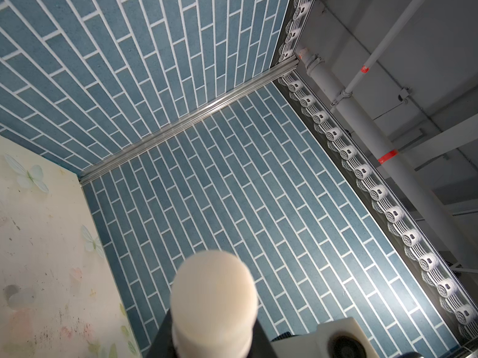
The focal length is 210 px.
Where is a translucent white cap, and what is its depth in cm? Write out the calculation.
Position in the image: (213, 290)
Edges: (170, 304), (257, 304)
Apparent size = 257 - 170 = 87 px
Real size ≈ 2.5 cm
Distance = focal length × real size / apparent size = 210 × 2.5 / 87 = 6.0 cm
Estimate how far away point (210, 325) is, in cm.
5.7
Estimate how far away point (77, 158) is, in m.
0.694
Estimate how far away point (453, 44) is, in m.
1.835
